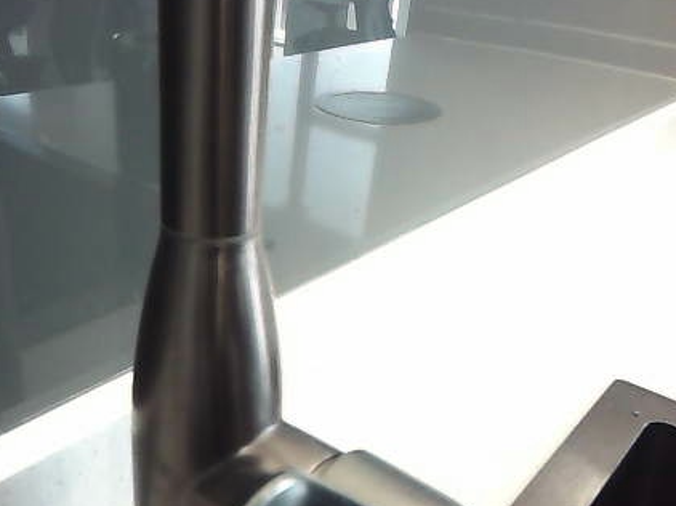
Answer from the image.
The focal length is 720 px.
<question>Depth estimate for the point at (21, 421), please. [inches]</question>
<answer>9.3in</answer>
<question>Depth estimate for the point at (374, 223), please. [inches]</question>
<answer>15.8in</answer>
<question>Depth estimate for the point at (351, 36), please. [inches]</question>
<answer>13.0in</answer>
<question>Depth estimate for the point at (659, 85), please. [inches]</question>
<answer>30.1in</answer>
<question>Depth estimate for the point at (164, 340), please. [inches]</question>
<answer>6.8in</answer>
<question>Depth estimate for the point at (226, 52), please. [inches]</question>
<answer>5.9in</answer>
